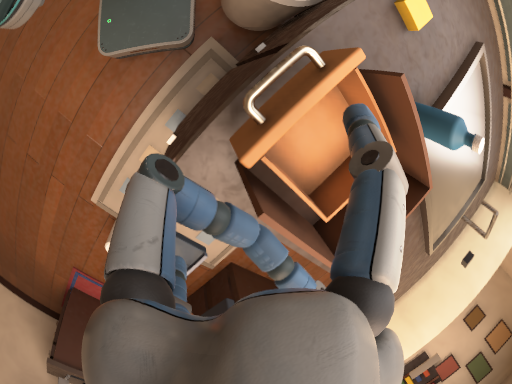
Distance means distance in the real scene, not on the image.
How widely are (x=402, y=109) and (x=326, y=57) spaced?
0.116 m

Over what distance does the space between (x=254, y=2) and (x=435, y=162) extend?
84.7 cm

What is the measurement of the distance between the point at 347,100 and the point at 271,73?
14.2 centimetres

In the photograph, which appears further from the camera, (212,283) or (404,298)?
(212,283)

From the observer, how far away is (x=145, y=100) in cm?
99.5

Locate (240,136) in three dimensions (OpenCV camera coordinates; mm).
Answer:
(-18, -66, 243)

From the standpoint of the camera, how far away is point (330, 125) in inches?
11.32

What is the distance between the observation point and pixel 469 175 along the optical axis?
0.592m

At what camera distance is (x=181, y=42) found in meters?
0.709

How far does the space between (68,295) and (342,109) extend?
2658 millimetres

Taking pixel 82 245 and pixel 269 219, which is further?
pixel 82 245

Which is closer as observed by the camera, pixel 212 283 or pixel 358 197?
pixel 358 197

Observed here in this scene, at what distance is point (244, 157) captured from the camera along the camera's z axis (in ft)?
0.670

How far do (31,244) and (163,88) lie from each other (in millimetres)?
1981

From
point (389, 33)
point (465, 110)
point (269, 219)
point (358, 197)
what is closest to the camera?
point (358, 197)

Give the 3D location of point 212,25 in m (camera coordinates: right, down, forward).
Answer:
(-0.237, -0.907, 0.878)

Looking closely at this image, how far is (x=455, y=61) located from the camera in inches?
12.48

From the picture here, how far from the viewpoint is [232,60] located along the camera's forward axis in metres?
0.993

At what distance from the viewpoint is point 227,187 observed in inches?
13.76

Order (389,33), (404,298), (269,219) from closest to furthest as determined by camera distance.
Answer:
(269,219) → (389,33) → (404,298)

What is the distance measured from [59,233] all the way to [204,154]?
185.6cm

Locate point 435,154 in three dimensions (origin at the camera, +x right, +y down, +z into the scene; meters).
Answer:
(0.515, -0.108, 0.442)

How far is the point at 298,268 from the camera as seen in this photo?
12.6cm
